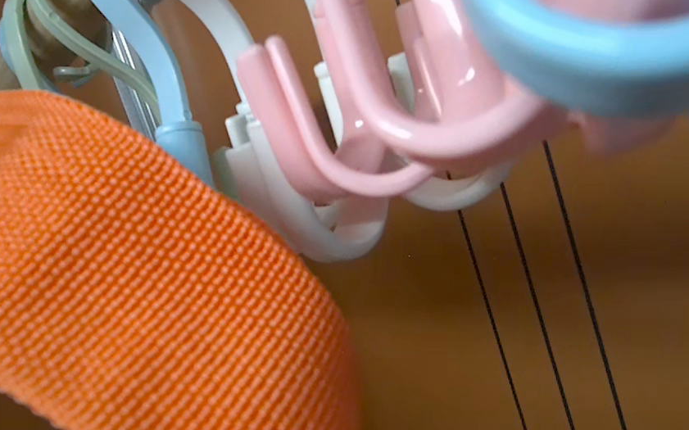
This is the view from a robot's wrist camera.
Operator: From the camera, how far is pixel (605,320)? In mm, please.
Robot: 332 mm
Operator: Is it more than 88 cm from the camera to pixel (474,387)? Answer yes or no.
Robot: no
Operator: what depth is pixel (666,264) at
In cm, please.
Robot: 29.7 cm
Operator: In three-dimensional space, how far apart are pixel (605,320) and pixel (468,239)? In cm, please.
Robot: 9.9 cm
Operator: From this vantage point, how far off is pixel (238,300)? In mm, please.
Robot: 66 mm
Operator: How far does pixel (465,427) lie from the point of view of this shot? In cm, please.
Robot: 44.5 cm
